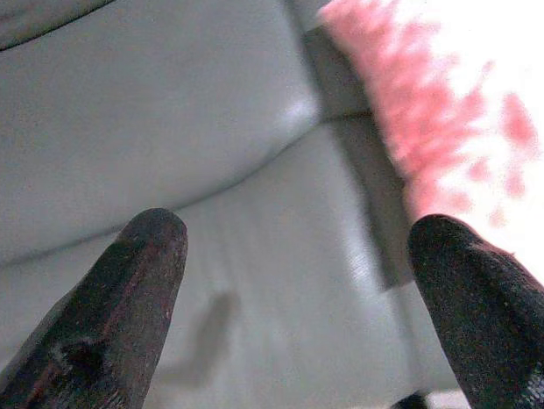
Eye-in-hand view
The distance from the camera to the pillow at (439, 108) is 22.4 centimetres.
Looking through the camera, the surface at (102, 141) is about 36.6 centimetres away.
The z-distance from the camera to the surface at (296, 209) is 30.9 centimetres.
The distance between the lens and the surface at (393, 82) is 24.8 centimetres.
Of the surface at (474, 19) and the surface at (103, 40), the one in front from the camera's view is the surface at (474, 19).
